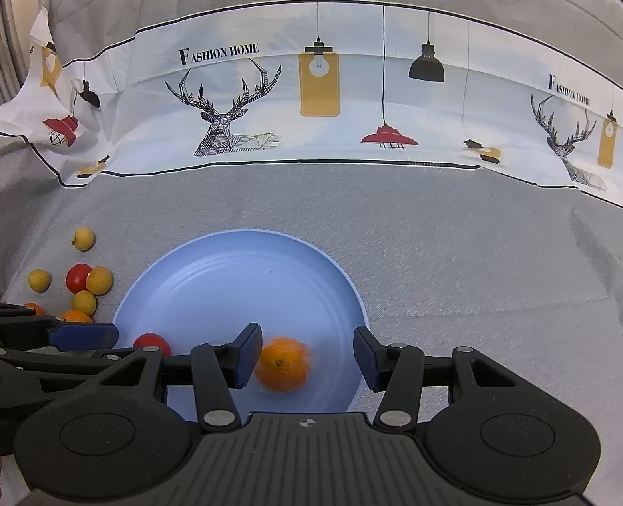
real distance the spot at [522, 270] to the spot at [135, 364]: 31.6cm
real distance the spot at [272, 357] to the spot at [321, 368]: 4.4cm
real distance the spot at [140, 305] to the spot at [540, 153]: 61.0cm
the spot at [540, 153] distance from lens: 38.9cm
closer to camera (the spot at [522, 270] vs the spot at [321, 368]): the spot at [321, 368]
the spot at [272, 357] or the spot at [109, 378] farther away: the spot at [272, 357]
